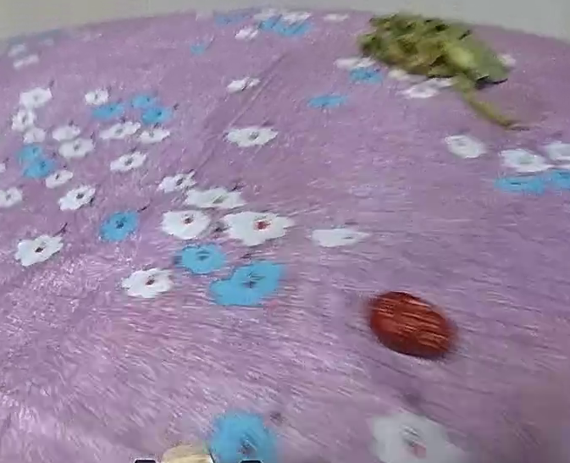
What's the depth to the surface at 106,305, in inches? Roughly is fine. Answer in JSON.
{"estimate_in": 7}
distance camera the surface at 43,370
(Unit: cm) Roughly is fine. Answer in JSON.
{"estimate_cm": 16}
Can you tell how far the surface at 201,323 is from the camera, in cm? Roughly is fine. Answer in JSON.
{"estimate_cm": 18}
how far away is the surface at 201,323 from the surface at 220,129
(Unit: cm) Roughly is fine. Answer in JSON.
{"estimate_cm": 15}
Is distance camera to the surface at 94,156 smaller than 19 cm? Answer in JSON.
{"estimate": false}
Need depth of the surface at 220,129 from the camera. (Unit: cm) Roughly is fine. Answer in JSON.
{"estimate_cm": 29}
